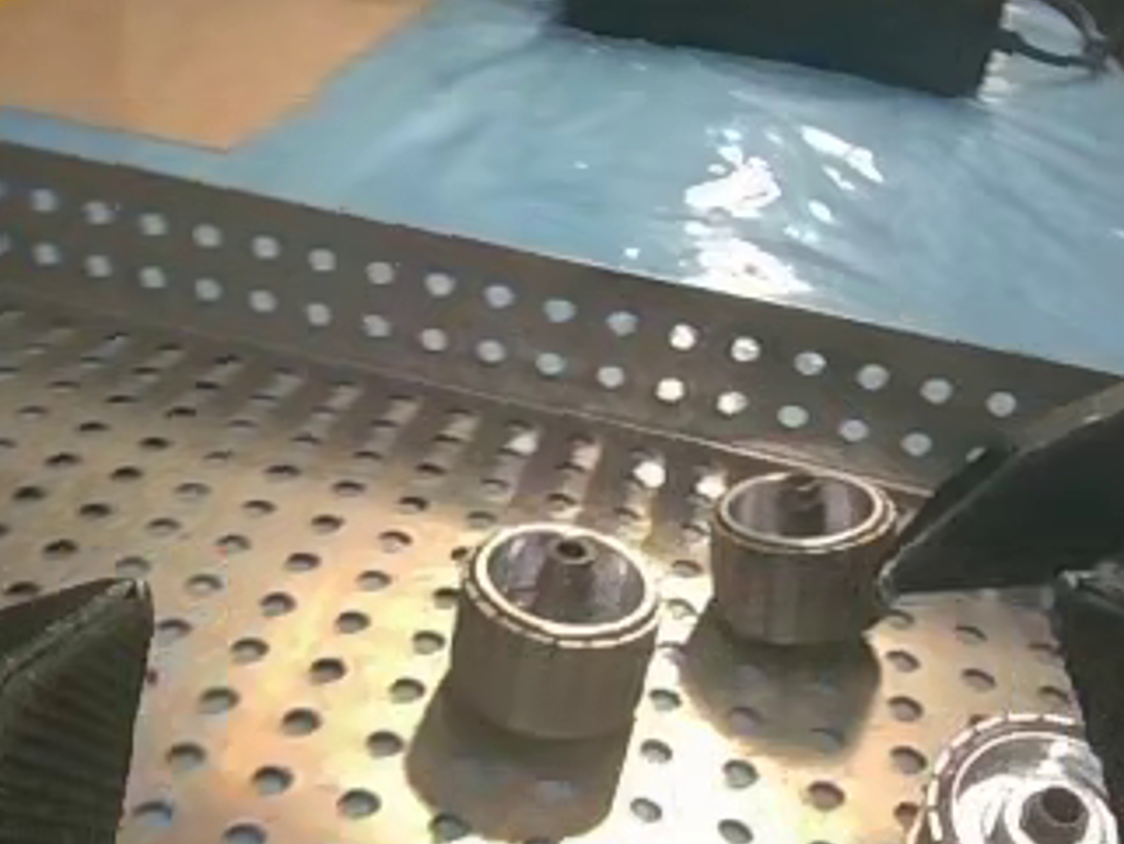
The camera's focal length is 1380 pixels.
Query: width of the metal roller at [558, 628]? Measure in meters. Leave out the unit.
Result: 0.033
Query: Need depth of the metal roller at [558, 628] from the camera. Measure in meters. Leave out the unit.
Result: 0.225
